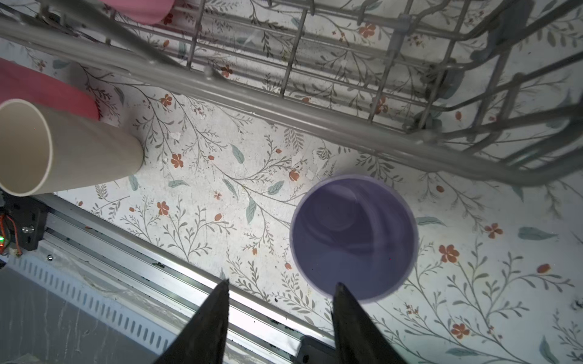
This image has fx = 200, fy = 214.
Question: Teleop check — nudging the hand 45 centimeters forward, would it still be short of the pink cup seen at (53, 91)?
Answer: Nope.

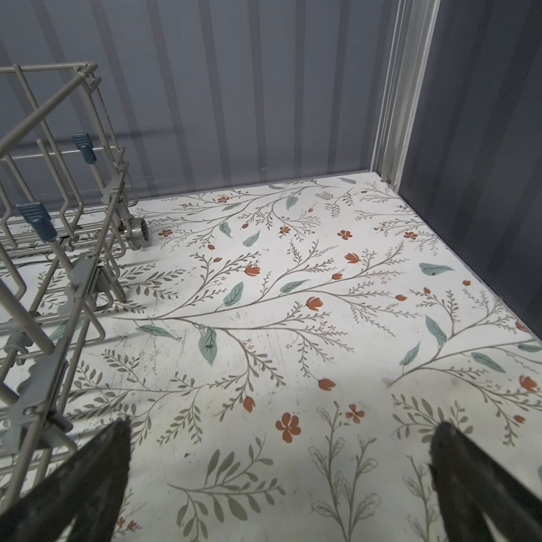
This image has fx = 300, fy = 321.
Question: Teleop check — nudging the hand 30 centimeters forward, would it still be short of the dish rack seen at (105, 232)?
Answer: Nope.

